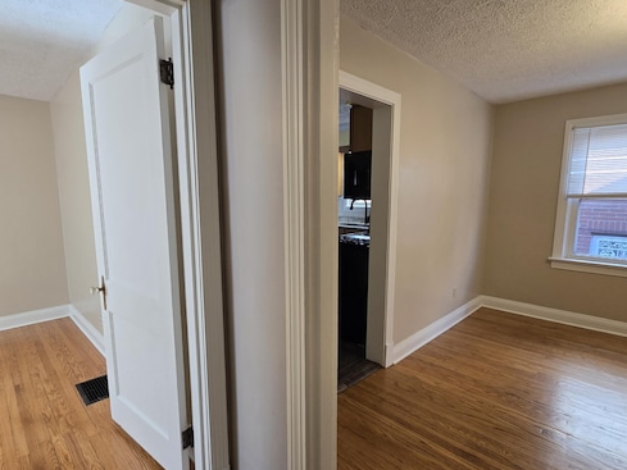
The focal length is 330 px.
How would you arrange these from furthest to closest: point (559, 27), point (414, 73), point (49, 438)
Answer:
point (414, 73)
point (559, 27)
point (49, 438)

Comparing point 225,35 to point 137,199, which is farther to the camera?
point 137,199

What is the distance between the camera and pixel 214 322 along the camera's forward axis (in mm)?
1320

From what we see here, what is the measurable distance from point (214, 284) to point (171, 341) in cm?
36

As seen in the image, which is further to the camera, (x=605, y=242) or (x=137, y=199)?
(x=605, y=242)

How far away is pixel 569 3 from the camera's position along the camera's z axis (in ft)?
6.25

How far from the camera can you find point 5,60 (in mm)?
2355

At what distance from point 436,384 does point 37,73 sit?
4.07 meters

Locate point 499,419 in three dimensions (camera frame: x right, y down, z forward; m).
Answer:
(1.15, 1.15, 2.15)

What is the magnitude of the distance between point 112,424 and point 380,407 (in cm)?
170

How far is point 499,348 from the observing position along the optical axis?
3116mm

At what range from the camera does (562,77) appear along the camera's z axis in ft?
10.2

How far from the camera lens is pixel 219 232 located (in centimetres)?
132

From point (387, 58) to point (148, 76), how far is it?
1.65m

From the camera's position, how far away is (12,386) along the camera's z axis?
2.27m

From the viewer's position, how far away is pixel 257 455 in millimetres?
1336

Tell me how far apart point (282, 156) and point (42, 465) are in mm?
2025

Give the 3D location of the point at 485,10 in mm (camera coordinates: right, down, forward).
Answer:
(959, -1268, 1943)

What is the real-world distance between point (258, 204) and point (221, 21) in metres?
0.70

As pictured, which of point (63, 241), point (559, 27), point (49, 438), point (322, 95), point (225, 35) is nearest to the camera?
point (322, 95)

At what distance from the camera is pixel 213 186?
1.26 meters

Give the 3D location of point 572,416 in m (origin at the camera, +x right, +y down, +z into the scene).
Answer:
(1.63, 1.15, 2.21)

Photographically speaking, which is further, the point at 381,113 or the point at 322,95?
the point at 381,113
